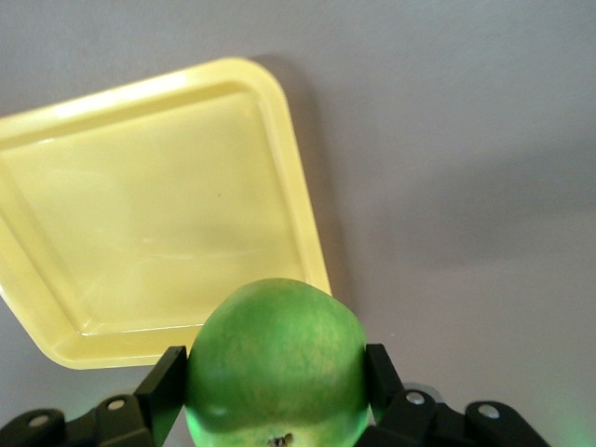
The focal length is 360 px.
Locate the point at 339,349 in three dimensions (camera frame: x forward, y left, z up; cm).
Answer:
(13.7, -1.5, -4.8)

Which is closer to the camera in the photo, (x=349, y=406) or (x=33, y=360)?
(x=349, y=406)

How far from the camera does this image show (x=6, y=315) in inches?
16.14

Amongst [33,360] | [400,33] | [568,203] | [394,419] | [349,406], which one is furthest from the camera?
[33,360]

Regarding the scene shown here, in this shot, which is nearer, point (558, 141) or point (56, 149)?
point (558, 141)

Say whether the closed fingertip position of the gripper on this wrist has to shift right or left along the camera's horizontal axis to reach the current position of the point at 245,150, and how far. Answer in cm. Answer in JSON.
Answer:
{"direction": "left", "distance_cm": 3.2}

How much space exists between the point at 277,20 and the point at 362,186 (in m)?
0.14

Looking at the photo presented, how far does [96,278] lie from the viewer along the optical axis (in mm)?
365

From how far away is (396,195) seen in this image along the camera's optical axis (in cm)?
29.3

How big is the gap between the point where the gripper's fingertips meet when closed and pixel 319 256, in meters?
0.13

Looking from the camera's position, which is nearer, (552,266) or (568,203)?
(568,203)

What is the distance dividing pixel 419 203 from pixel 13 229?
37.6cm

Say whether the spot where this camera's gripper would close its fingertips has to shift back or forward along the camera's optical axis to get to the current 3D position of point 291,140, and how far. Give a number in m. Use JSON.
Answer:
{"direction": "forward", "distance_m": 0.085}

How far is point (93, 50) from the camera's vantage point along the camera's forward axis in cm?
26.9

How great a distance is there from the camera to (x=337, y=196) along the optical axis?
11.74 inches

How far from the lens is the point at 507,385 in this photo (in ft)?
1.22

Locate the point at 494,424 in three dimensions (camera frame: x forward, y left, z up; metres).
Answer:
(0.094, -0.051, -0.053)

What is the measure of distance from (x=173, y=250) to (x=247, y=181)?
104mm

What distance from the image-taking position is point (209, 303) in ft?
1.19

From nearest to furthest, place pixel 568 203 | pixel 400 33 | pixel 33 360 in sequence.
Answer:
pixel 400 33 < pixel 568 203 < pixel 33 360

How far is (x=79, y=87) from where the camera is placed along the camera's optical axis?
0.925ft

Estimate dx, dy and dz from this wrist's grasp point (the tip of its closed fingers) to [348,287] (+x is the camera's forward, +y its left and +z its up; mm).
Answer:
(175, -56, 1)

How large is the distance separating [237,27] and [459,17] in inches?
5.85

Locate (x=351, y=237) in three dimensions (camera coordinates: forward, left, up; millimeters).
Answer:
(314, -45, -11)

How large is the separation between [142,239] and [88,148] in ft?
0.30

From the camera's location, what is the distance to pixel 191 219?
31.8 cm

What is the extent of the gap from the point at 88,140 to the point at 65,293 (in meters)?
0.18
